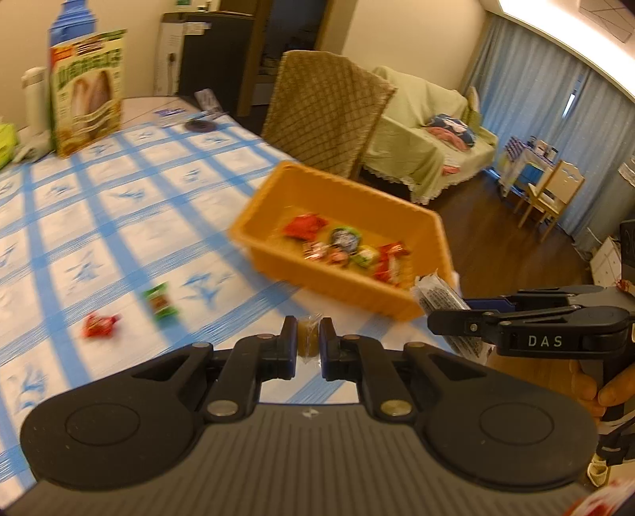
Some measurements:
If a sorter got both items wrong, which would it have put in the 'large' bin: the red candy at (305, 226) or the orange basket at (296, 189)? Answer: the red candy
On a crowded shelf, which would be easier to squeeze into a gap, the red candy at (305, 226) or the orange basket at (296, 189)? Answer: the red candy
